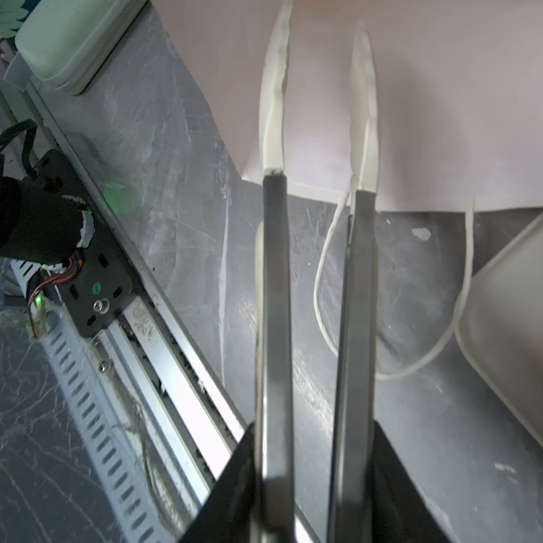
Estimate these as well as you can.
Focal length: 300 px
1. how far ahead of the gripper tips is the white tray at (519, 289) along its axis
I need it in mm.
107
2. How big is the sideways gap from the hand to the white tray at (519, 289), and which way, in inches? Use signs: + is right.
5.4
